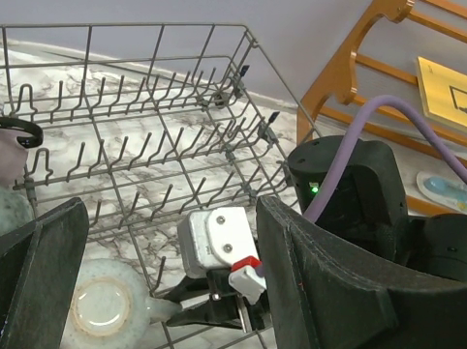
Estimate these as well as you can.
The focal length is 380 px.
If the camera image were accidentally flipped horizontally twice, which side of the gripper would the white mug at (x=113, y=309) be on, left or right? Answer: left
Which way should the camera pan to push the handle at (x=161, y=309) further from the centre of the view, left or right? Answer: right
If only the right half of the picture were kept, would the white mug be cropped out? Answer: yes
